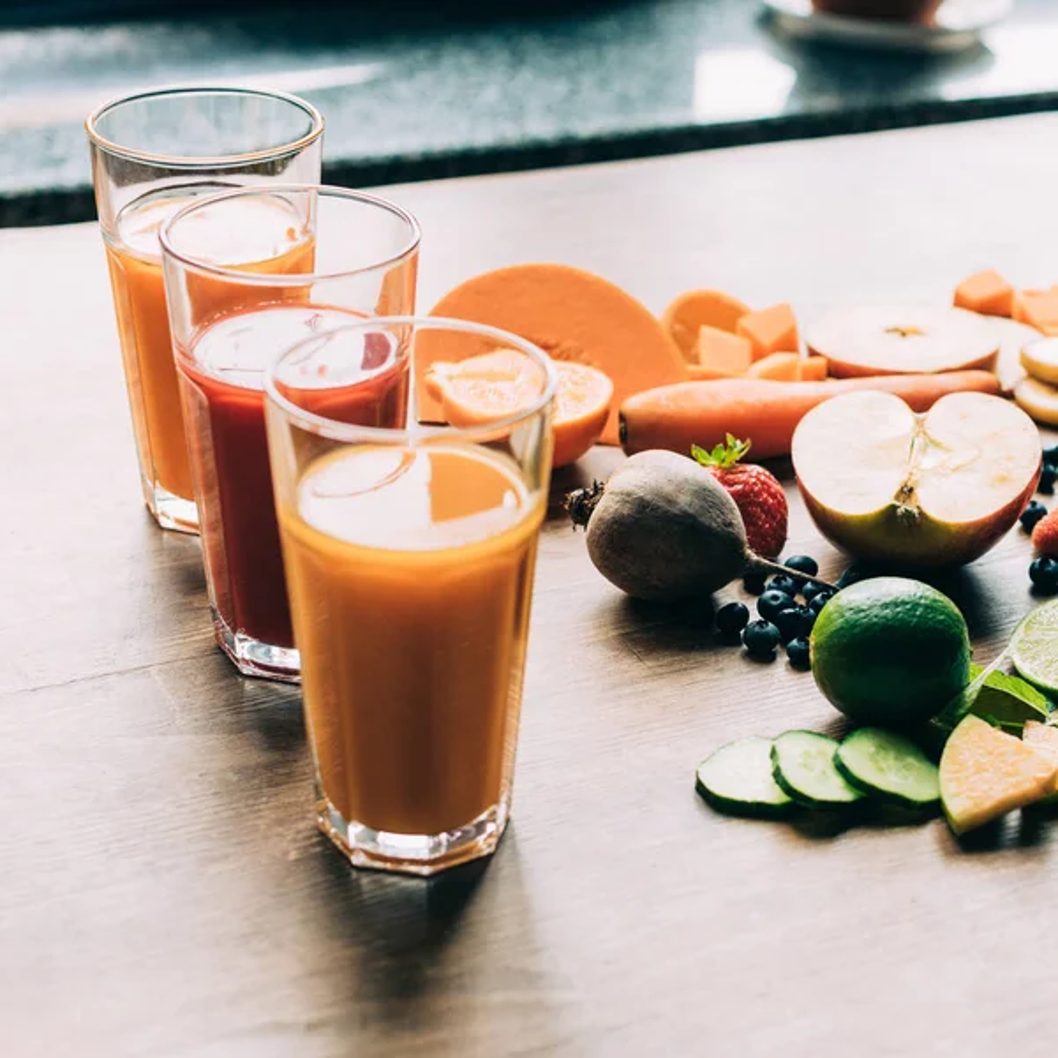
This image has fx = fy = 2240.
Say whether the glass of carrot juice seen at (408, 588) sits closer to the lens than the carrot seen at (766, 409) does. yep
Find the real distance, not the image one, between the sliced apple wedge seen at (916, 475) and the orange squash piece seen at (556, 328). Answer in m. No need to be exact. Approximately 0.16 meters.
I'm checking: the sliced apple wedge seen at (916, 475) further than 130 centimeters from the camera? nope
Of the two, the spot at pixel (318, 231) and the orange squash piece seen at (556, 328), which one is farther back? My answer is the orange squash piece seen at (556, 328).
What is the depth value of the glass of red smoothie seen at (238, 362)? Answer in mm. 679 millimeters.
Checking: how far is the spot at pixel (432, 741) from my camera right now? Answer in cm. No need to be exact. Roughly 63 centimeters.
